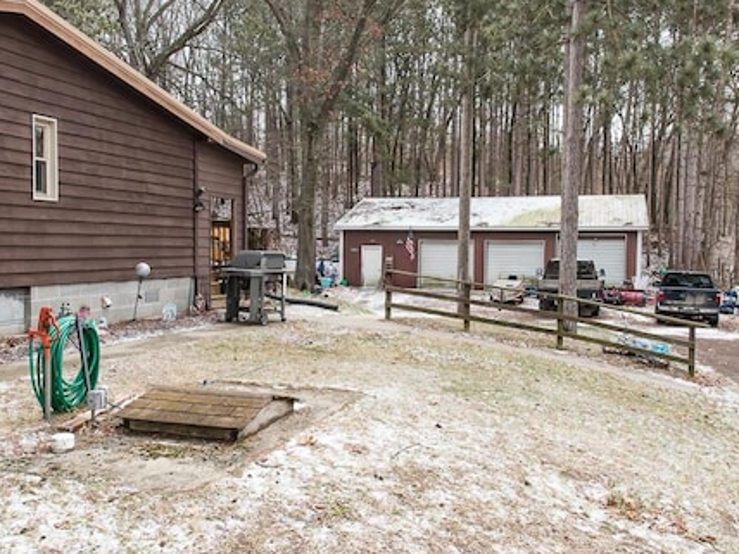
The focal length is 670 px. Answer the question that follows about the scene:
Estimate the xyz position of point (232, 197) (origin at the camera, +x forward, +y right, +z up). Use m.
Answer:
(14.33, -2.96, 1.71)

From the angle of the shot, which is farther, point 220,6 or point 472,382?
point 220,6

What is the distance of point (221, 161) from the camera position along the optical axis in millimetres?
13776

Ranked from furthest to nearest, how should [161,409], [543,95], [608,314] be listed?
1. [543,95]
2. [608,314]
3. [161,409]

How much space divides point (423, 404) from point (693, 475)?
7.52 feet

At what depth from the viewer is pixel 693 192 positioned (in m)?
27.0

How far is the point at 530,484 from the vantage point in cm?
454

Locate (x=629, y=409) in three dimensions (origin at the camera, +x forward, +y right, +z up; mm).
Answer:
(7409, 2854, -1461)

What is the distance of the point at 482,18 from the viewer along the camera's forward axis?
16.2 meters

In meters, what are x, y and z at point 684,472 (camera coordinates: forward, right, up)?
(5.52, 2.57, -1.59)

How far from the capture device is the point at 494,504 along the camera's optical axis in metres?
4.08

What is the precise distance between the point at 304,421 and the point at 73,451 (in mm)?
1675

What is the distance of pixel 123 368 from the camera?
7117 millimetres

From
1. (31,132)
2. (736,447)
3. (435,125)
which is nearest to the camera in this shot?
(736,447)

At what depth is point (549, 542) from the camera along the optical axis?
3703 millimetres

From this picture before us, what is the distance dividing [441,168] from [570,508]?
38179 mm

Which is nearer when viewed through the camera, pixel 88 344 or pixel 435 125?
pixel 88 344

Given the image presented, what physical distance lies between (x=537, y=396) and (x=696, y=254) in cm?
2054

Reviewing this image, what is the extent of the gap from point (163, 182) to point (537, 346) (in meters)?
7.20

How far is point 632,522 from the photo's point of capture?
420 cm

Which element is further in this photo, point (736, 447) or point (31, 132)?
point (31, 132)

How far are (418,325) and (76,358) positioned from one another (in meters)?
6.94

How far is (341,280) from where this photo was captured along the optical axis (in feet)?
88.9
